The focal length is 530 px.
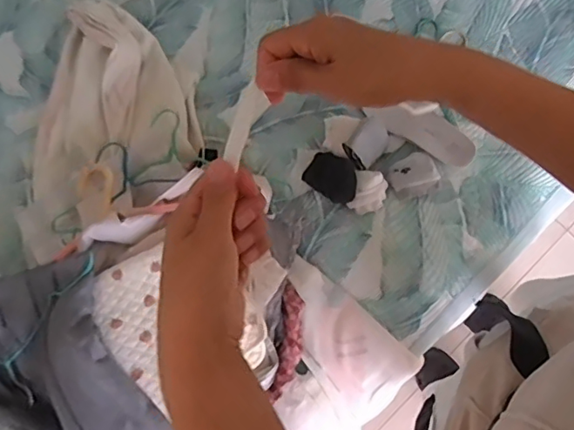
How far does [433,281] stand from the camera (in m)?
0.933

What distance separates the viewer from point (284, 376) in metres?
0.912

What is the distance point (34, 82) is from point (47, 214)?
0.330m

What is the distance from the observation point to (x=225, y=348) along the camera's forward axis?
341mm

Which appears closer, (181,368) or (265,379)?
(181,368)

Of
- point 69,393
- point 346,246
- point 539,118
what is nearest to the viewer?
point 539,118

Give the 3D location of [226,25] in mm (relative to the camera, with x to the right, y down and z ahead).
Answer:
(-116, -390, 1114)

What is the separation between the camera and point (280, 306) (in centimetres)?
93.6

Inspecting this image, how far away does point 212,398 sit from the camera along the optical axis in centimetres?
32.9

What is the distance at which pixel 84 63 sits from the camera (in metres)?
1.101

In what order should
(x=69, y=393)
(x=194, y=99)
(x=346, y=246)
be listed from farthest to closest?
(x=194, y=99)
(x=346, y=246)
(x=69, y=393)

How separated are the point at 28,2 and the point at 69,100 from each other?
305 millimetres

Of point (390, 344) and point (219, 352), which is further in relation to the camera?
point (390, 344)

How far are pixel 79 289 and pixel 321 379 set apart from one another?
0.409 meters

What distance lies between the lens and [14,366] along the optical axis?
1025mm

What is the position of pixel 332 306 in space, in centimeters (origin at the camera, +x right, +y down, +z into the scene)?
(8.7, 16.1, 95.5)

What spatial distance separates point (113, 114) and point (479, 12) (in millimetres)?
757

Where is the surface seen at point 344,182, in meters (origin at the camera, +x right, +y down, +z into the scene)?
(0.108, -0.059, 0.952)

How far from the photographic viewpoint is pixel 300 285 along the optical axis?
96.5cm

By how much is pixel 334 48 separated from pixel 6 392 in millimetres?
900

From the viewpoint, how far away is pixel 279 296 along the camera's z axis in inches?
36.47

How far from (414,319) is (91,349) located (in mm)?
508

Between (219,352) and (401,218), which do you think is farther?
(401,218)
